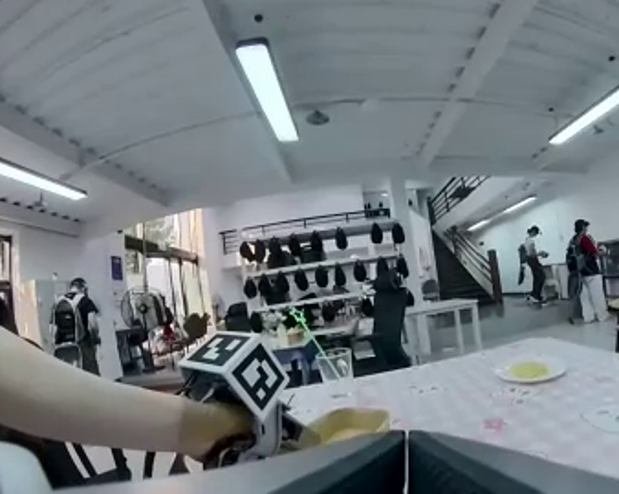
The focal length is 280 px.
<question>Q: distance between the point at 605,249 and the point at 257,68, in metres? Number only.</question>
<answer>5.39</answer>
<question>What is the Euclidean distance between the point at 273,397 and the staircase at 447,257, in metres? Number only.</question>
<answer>5.33</answer>
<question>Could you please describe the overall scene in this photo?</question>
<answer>This is a large indoor room with a pale ceiling, where a table with a patterned cloth stands in the foreground and an arm reaches in from the left. Behind it are racks of dark hanging items, chairs, and a staircase. A few people wearing backpacks are standing in the background.</answer>
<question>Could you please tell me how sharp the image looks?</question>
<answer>Somewhat soft and low in detail</answer>
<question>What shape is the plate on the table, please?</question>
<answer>Round</answer>
